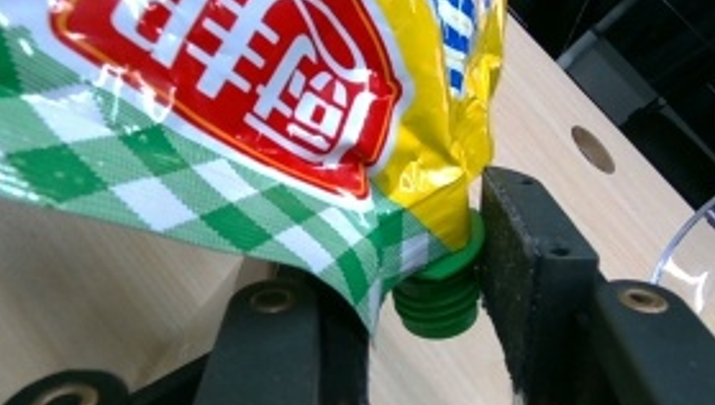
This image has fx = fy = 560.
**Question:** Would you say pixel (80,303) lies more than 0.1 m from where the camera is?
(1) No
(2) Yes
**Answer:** (2)

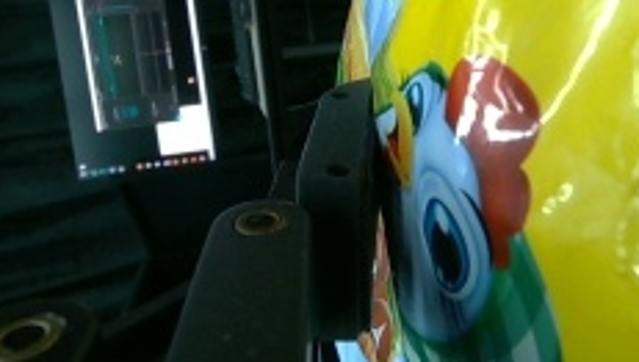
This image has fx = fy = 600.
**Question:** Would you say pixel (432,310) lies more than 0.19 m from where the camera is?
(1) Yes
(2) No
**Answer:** (2)

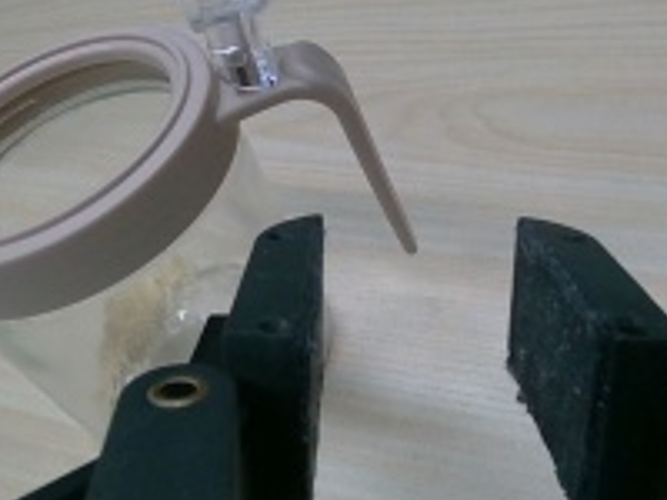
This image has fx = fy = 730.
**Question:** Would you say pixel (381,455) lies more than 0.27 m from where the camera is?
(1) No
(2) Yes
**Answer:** (1)

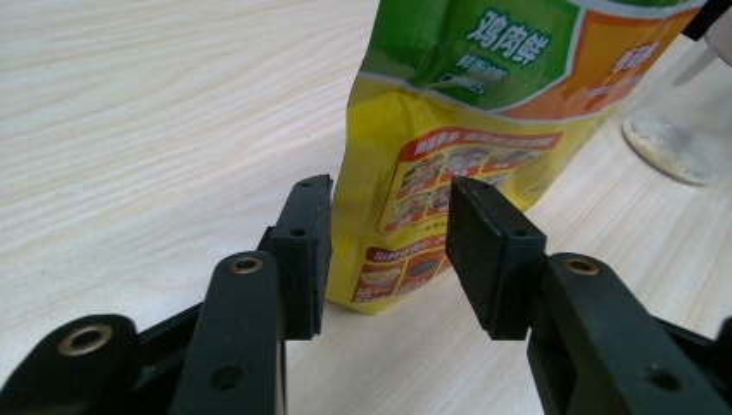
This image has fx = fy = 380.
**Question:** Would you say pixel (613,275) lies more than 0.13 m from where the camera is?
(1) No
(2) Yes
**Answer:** (1)

